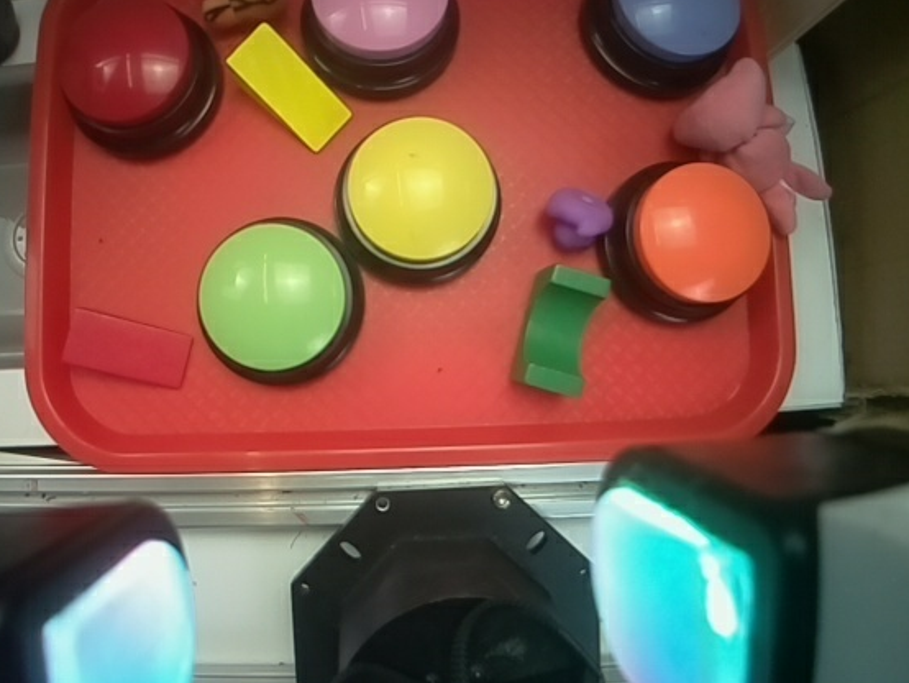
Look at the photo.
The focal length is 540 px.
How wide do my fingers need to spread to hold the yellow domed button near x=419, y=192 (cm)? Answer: 7.7cm
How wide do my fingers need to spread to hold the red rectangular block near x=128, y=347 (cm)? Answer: 3.0cm
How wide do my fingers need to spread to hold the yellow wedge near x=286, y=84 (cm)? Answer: 3.0cm
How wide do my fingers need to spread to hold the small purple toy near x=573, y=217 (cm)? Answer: 3.1cm
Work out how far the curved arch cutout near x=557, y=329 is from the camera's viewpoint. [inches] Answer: 11.0in
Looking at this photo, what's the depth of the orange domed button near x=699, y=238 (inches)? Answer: 10.2in
